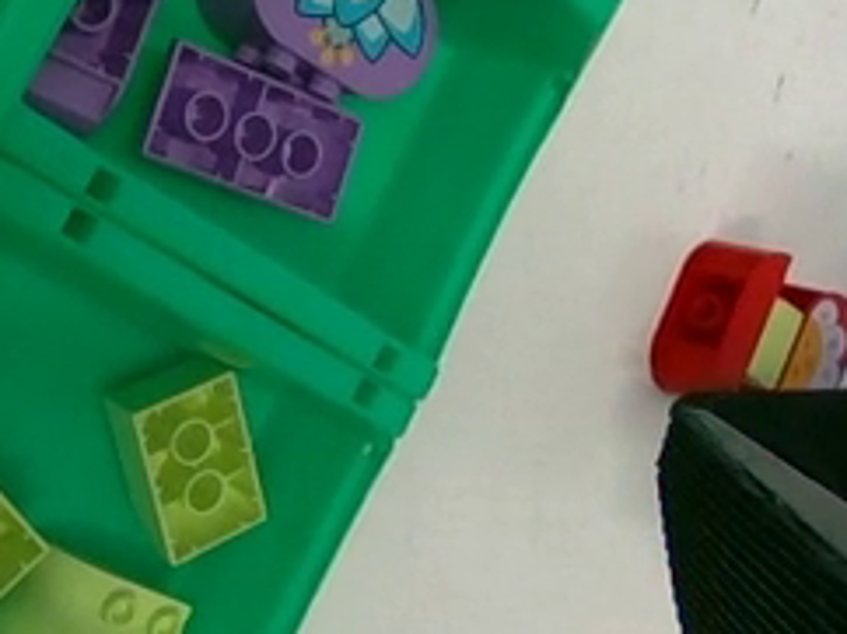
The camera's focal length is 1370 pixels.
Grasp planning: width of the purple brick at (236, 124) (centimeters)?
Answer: about 3.0 cm
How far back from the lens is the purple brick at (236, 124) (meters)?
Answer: about 0.364 m
